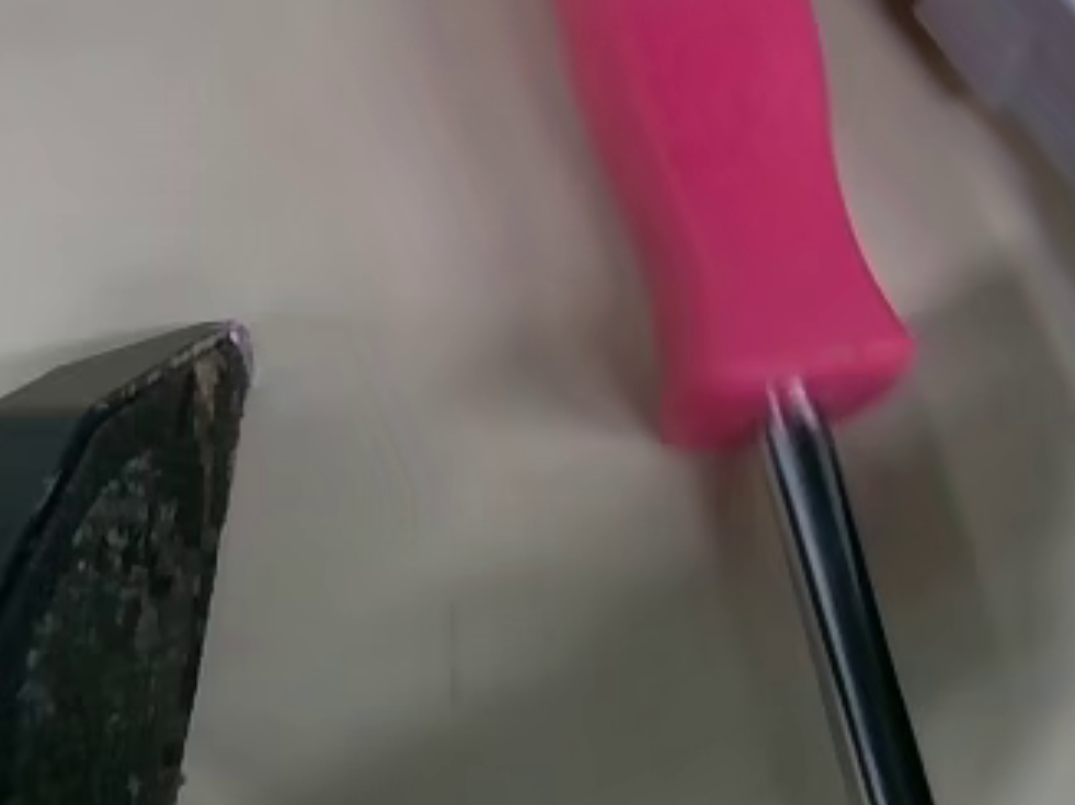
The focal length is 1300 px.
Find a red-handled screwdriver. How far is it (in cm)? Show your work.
Pixel: (698, 67)
Edge pixels: (654, 325), (867, 269)
Size in pixels = √((867 - 654)² + (325 - 269)²) = 220 px
Actual size ≈ 1.7 cm
Distance from the camera = focal length × actual size / size in pixels = 1300 × 1.7 / 220 = 10.0 cm
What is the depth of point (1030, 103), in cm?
11.1
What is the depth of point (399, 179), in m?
0.122
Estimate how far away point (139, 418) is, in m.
0.078
